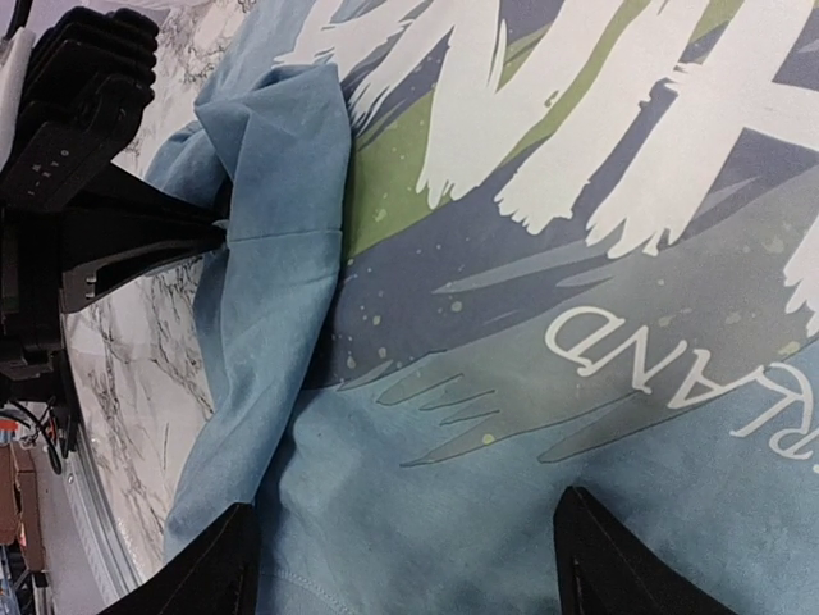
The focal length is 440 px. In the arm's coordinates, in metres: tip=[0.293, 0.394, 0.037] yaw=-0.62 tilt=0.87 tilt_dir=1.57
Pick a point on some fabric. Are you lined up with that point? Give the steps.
Fabric: at (576, 301)
Where the gripper would land if lowered straight down: (449, 508)
Offset right in the picture ~ 0.037 m
Offset up in the picture ~ 0.053 m
Picture right, in the arm's axes = (cos(yaw), sin(yaw)) = (cos(-0.62), sin(-0.62)) = (0.814, -0.581)
Picture up, in the arm's axes = (-sin(yaw), cos(yaw)) = (0.581, 0.814)
Move = offset right * picture right + offset up * picture up = 0.037 * (0.814, -0.581) + 0.053 * (0.581, 0.814) = (0.061, 0.022) m
Goal = tip + move = (0.293, 0.394) + (0.061, 0.022) = (0.354, 0.416) m
Distance to move = sqrt(0.061**2 + 0.022**2) = 0.065 m
Lined up (within 0.02 m)? 0.065 >= 0.02, so no
